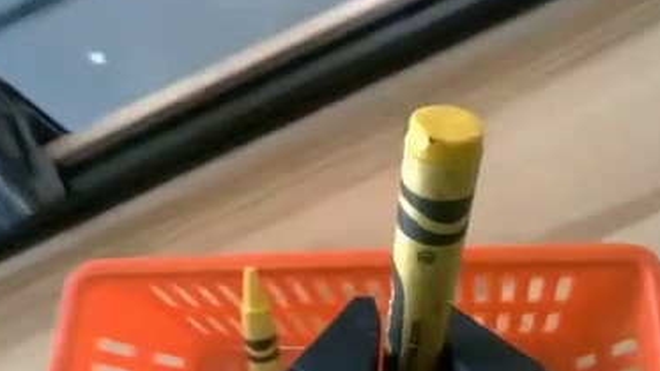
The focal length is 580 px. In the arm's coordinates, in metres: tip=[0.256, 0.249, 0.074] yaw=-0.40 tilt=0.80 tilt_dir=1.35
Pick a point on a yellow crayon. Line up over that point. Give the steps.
Yellow crayon: pixel (429, 207)
Spot straight below the gripper: (403, 327)
Error right in the picture ≈ 0.007 m
Error up in the picture ≈ 0.001 m
Picture right, in the arm's axes = (cos(yaw), sin(yaw)) = (cos(-0.40), sin(-0.40)) = (0.921, -0.389)
Picture up, in the arm's axes = (-sin(yaw), cos(yaw)) = (0.389, 0.921)
Move = error right × picture right + error up × picture up = 0.007 × (0.921, -0.389) + 0.001 × (0.389, 0.921) = (0.007, -0.002) m
Target = tip + move = (0.256, 0.249) + (0.007, -0.002) = (0.263, 0.247) m
Length of the move = √(0.007² + (-0.002)²) = 0.007 m
Already lined up (within 0.02 m)? 0.007 < 0.02, so yes
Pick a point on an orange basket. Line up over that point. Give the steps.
Orange basket: pixel (137, 345)
Spot straight below the gripper: (403, 327)
Error right in the picture ≈ -0.085 m
Error up in the picture ≈ 0.011 m (as if seen from straight overhead; perspective puts the point's pixel below the landing spot)
Picture right, in the arm's axes = (cos(yaw), sin(yaw)) = (cos(-0.40), sin(-0.40)) = (0.921, -0.389)
Picture up, in the arm's axes = (-sin(yaw), cos(yaw)) = (0.389, 0.921)
Move = error right × picture right + error up × picture up = -0.085 × (0.921, -0.389) + 0.011 × (0.389, 0.921) = (-0.074, 0.043) m
Target = tip + move = (0.256, 0.249) + (-0.074, 0.043) = (0.182, 0.292) m
Length of the move = √((-0.074)² + 0.043²) = 0.086 m
Already lined up (within 0.02 m)? 0.086 ≥ 0.02, so no
